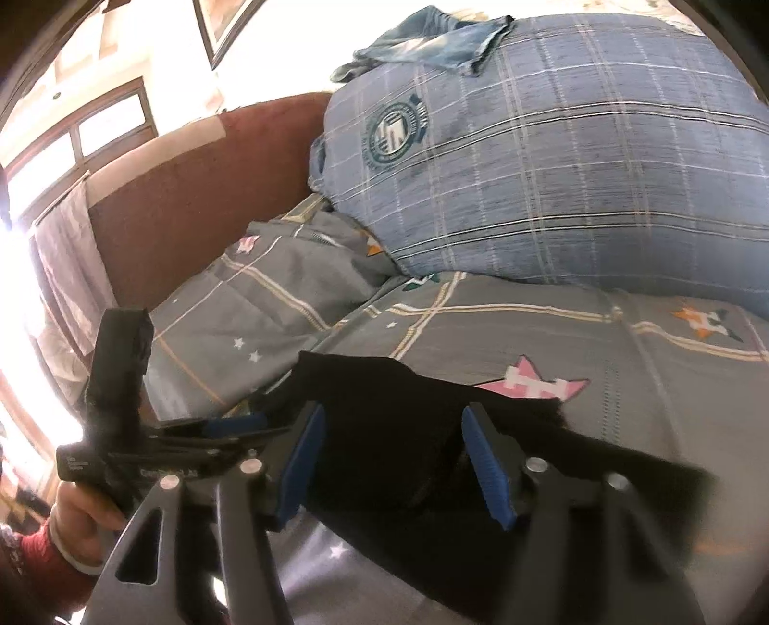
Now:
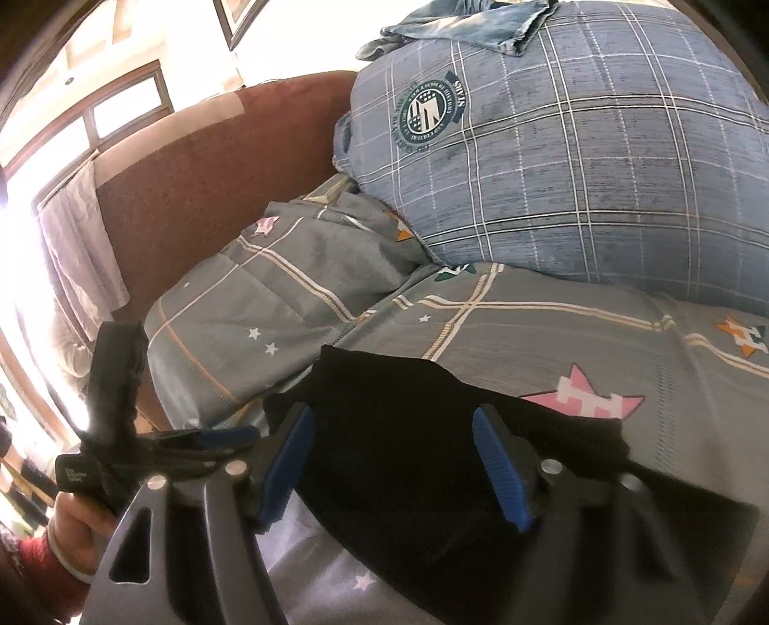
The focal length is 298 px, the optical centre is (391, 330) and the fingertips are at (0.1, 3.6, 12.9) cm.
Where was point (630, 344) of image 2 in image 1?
[578, 335]
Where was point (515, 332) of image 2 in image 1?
[472, 331]
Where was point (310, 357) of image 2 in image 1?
[290, 362]
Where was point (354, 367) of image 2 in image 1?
[331, 369]
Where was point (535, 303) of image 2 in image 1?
[492, 305]
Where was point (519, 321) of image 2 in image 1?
[476, 322]
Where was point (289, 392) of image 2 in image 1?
[271, 394]
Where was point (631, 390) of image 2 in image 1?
[576, 375]
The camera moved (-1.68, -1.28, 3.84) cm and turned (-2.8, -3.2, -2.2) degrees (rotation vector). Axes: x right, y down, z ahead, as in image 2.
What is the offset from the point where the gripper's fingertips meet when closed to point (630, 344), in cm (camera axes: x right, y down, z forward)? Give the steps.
In image 1: (578, 335)
Lens distortion: too large to triangulate
Depth by eye ≈ 20.8 cm
Right of the camera ≈ 22.0 cm
Down from the camera ≈ 1.3 cm
From the fingertips = (right, down, depth) - fingertips = (22.0, 1.3, 20.8) - (0.1, 3.6, 12.9) = (21.9, -2.3, 7.9) cm
Between the fingers? no
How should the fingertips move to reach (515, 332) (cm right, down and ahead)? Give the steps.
In image 1: (472, 331)
Lens distortion: too large to triangulate
Depth by eye ≈ 28.2 cm
Right of the camera ≈ 12.6 cm
Down from the camera ≈ 0.2 cm
From the fingertips = (right, down, depth) - fingertips = (12.6, 0.2, 28.2) - (0.1, 3.6, 12.9) = (12.5, -3.4, 15.3) cm
Between the fingers? no
